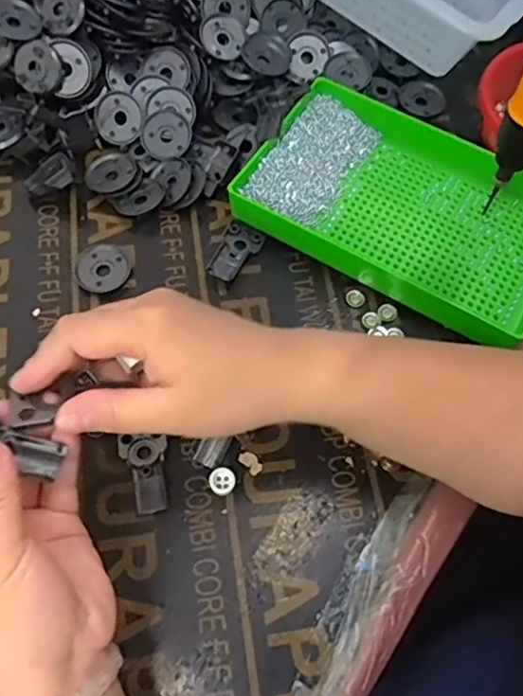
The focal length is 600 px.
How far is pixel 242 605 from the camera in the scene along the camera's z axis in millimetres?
372

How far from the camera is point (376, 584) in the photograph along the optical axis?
0.38 metres

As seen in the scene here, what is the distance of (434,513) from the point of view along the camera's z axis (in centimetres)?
38.9

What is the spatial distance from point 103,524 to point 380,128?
0.39 meters

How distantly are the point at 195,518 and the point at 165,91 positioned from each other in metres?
0.35

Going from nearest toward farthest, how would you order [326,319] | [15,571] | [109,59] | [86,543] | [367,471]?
1. [15,571]
2. [86,543]
3. [367,471]
4. [326,319]
5. [109,59]

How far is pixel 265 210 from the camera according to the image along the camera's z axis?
460 mm

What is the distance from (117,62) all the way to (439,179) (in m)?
0.29

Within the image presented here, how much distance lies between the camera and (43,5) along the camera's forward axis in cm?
49.7

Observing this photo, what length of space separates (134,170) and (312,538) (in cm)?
32.7

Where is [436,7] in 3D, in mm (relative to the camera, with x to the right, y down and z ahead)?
(142, -276, 484)

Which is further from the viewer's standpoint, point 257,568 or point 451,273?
point 451,273

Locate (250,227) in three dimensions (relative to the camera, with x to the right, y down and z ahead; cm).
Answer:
(-0.9, -9.7, 48.3)

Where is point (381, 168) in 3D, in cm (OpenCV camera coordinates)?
(10.2, -15.3, 50.7)

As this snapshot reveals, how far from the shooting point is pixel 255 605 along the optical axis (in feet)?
1.22

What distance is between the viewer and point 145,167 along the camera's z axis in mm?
510

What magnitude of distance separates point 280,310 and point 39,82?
0.909 ft

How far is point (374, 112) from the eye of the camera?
1.674 feet

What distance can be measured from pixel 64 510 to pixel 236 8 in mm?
448

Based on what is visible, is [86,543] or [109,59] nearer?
[86,543]

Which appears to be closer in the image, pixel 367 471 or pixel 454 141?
pixel 367 471

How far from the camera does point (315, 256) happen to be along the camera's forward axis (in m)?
0.47

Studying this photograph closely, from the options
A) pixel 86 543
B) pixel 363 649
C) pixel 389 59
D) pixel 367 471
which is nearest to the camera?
pixel 86 543
